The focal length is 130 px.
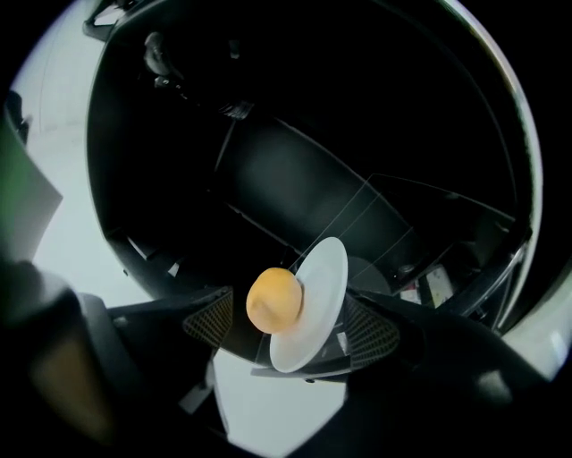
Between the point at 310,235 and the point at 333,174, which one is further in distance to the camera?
the point at 310,235

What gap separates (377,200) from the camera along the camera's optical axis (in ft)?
0.990

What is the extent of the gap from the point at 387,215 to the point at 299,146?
285mm

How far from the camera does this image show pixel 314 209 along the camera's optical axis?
35.8 centimetres

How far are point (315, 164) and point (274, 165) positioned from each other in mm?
102

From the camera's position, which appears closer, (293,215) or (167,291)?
(167,291)

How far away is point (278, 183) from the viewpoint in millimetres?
347

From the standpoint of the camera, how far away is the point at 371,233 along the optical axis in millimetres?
339

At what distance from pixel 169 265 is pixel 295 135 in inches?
14.92

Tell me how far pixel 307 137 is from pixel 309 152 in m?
0.036

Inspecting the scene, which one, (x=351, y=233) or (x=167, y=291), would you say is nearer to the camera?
(x=167, y=291)

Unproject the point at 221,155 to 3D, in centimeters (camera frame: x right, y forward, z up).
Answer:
(-18.9, 34.2, 20.5)

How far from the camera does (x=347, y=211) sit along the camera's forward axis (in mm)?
338

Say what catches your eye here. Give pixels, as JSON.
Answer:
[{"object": "round orange food", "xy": [274, 301]}, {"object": "glass shelf", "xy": [375, 210]}, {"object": "white plate", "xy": [321, 300]}]

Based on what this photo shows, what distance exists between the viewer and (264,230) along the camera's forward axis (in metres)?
0.413

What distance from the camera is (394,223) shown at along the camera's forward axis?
30.9 centimetres

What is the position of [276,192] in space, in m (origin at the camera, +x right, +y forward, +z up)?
(-0.027, 0.360, 0.091)

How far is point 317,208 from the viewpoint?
1.163 ft
